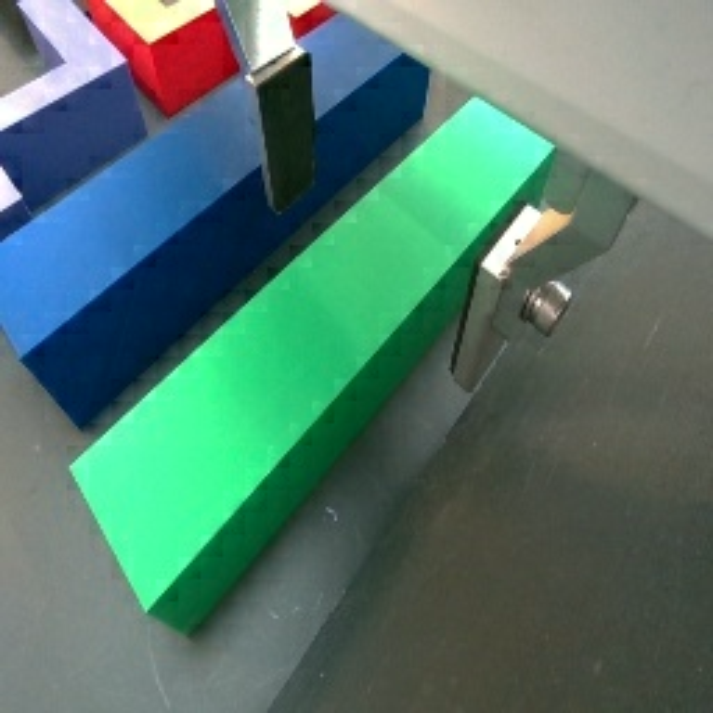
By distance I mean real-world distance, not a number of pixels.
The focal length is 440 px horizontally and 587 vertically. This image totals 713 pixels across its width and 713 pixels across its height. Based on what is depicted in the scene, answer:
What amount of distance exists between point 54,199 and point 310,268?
0.140 meters

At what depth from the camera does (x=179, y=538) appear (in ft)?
0.347

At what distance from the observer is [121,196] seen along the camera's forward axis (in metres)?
0.151

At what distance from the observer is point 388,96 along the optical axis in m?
0.200

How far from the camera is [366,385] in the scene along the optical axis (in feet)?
0.451

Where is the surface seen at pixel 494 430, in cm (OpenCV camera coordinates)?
(4.6, 1.7, 13.6)

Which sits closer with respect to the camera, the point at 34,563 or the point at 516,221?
the point at 516,221

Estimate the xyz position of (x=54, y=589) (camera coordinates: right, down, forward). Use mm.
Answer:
(-91, 54, 133)

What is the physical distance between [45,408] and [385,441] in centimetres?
12.4

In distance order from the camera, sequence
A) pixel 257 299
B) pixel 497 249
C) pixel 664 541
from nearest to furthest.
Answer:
pixel 664 541 → pixel 497 249 → pixel 257 299

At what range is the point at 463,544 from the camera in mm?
112

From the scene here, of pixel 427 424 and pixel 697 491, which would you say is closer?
pixel 697 491

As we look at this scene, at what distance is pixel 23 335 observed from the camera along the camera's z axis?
0.127 meters

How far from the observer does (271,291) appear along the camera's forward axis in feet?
0.449

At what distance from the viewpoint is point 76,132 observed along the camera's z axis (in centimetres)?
19.3

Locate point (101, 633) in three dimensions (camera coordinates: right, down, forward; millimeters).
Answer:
(-74, 62, 129)

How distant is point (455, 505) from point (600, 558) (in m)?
0.041

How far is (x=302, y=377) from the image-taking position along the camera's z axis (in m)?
0.125

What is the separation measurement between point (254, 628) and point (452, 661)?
0.065m

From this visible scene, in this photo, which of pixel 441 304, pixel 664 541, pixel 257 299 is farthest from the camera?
pixel 441 304

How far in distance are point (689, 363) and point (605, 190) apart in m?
0.052

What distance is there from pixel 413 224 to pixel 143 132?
0.493 feet

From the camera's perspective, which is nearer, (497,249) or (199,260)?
(497,249)
